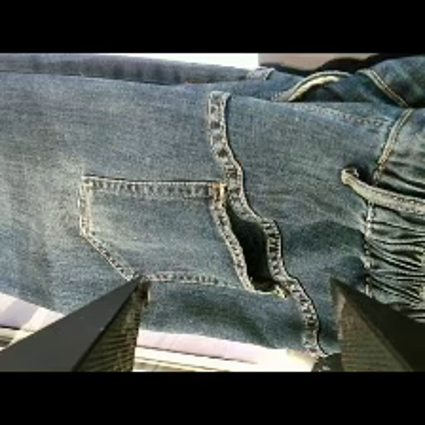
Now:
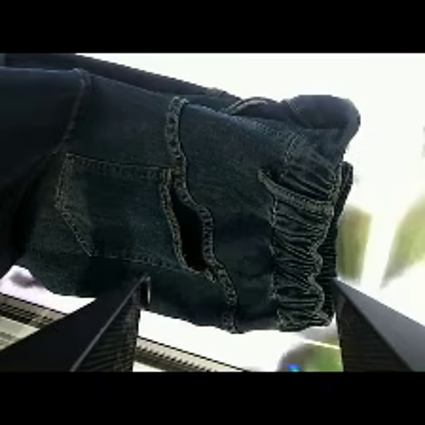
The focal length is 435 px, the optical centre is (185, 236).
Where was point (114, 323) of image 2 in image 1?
on the gripper
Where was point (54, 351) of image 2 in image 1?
on the gripper
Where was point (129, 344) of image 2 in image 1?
on the gripper
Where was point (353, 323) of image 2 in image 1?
on the gripper
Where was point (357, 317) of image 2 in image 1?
on the gripper
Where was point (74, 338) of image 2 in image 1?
on the gripper
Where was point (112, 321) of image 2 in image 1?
on the gripper
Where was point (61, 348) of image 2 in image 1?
on the gripper
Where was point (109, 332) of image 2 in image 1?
on the gripper
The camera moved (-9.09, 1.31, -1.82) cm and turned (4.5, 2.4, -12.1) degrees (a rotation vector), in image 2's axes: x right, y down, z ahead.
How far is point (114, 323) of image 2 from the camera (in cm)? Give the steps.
In image 1: it moves with the camera, so can't triangulate
Depth by eye ≈ 13.7 cm
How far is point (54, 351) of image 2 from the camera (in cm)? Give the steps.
In image 1: it moves with the camera, so can't triangulate
Depth by eye ≈ 10.8 cm
